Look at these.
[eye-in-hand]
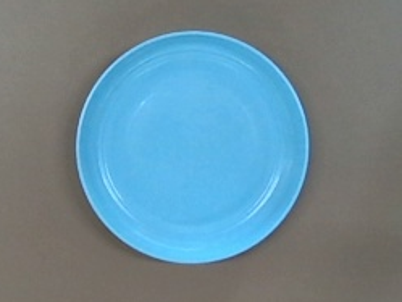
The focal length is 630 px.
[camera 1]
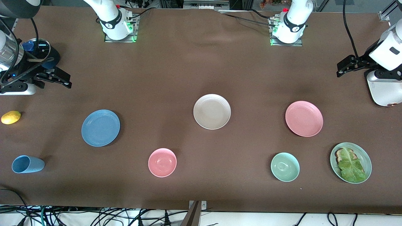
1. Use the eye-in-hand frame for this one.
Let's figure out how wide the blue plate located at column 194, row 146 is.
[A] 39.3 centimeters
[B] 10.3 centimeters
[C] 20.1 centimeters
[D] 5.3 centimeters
[C] 20.1 centimeters
